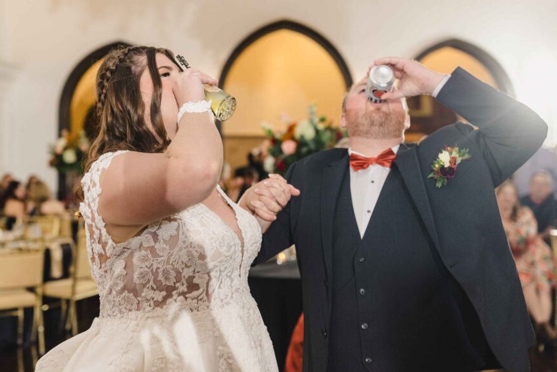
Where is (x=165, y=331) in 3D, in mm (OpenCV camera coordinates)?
(-288, 371, 1437)

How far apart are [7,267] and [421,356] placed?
3.91 metres

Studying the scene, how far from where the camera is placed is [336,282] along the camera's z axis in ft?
6.59

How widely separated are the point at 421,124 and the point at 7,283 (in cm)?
800

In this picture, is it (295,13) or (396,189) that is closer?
(396,189)

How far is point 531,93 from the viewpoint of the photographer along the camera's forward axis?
8329 millimetres

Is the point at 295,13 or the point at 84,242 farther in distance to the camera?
the point at 295,13

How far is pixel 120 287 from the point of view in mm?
1443

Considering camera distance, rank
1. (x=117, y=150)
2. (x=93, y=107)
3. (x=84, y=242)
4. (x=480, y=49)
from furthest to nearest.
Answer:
(x=480, y=49), (x=84, y=242), (x=93, y=107), (x=117, y=150)

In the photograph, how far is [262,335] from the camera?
1.66 metres

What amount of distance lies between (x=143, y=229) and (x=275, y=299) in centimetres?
205

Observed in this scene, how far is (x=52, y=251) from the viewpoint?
5.43 metres

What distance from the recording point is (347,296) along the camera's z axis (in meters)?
1.99

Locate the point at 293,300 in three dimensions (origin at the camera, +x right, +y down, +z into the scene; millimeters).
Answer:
(94, 699, 3453)

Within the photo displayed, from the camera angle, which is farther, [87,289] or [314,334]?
[87,289]

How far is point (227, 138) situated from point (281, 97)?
4.73 ft

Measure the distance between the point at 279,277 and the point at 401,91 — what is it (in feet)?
5.17

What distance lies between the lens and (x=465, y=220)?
1.92 meters

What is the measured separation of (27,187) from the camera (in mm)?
7874

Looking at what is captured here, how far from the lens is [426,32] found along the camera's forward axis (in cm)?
841

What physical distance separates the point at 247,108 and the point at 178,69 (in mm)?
9841

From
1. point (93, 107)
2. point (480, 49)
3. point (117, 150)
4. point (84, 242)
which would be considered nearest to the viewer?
point (117, 150)

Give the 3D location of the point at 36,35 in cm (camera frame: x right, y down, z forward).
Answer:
(-378, -235, 875)
